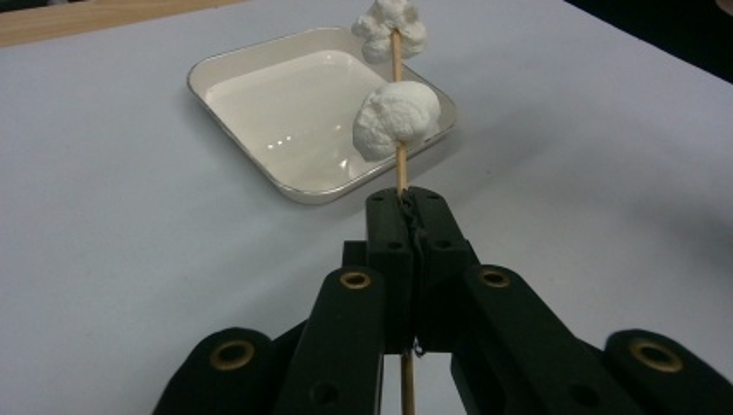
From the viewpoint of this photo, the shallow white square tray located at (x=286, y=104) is 10.8 inches away.
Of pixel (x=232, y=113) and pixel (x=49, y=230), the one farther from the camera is pixel (x=232, y=113).
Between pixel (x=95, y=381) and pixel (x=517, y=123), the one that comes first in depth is pixel (x=95, y=381).
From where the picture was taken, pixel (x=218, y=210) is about 8.4 inches away.
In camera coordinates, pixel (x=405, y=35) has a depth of 4.5 inches.
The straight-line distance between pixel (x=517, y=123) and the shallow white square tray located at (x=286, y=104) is 7.3 inches.
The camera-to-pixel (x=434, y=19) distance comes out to 15.7 inches.
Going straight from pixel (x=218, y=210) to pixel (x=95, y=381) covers 3.8 inches.
